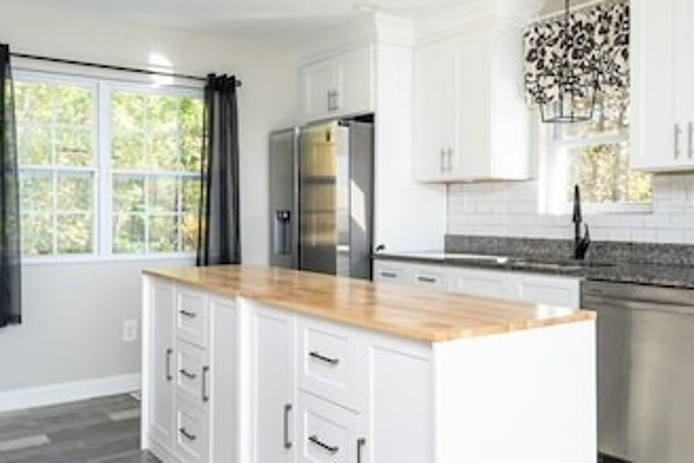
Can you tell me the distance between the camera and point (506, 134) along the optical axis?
4186 millimetres

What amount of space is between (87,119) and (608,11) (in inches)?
128

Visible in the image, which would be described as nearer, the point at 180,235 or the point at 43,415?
the point at 43,415

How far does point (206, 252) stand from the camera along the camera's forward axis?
195 inches

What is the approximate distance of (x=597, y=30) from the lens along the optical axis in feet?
12.0

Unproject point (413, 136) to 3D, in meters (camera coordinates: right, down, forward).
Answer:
(0.45, -0.65, 4.78)

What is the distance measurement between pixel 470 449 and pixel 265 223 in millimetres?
3819

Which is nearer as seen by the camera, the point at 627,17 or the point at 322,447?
the point at 322,447

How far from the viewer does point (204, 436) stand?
298 cm

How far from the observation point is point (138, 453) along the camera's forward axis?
3.59m

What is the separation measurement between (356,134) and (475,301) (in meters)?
2.55

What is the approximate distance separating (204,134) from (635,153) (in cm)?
297

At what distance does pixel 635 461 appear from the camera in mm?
3029

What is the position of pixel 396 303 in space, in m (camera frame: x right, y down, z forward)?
(0.16, 0.22, 2.25)

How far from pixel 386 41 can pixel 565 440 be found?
3276 millimetres

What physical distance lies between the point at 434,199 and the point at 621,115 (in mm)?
1514

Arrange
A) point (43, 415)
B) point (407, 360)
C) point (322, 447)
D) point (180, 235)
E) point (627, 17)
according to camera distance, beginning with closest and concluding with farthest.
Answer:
point (407, 360), point (322, 447), point (627, 17), point (43, 415), point (180, 235)

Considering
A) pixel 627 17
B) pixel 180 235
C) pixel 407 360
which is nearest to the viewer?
pixel 407 360

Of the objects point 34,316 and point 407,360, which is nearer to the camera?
point 407,360

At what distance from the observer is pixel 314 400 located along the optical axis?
220 cm

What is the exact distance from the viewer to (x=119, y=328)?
4.82 meters

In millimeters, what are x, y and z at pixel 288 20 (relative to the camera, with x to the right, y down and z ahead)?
(-375, -1392, 4678)

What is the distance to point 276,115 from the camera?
544 cm
